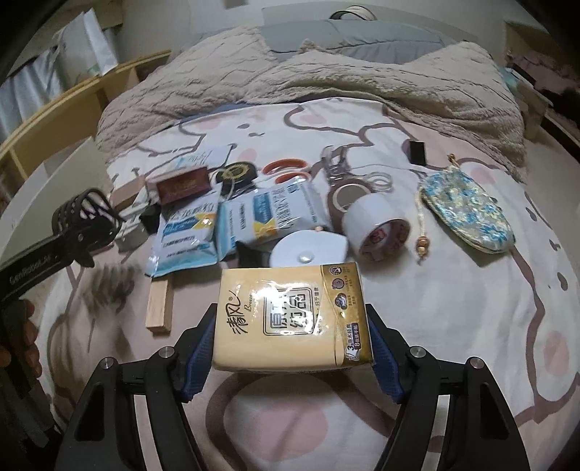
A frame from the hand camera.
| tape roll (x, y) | column 377, row 228 |
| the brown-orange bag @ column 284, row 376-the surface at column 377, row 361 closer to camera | no brown-orange bag visible |
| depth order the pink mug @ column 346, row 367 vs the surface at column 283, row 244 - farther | pink mug not found |
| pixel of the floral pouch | column 468, row 214 |
